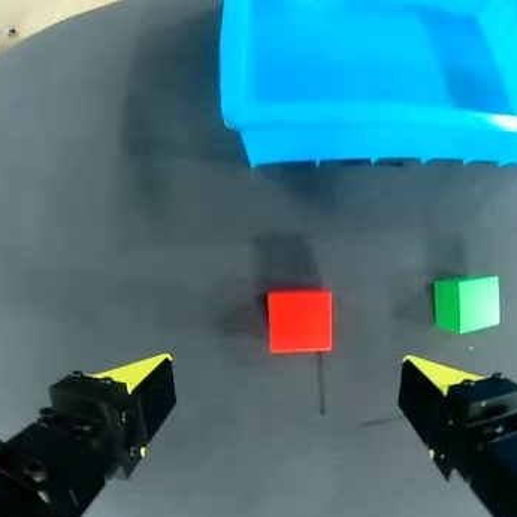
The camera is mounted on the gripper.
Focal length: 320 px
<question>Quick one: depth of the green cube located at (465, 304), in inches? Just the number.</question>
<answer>5.8</answer>
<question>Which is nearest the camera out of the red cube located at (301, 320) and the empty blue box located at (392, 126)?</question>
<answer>empty blue box</answer>
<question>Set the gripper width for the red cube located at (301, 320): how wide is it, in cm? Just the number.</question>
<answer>3.1</answer>
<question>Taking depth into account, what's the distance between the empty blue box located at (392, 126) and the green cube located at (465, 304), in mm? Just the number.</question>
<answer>99</answer>
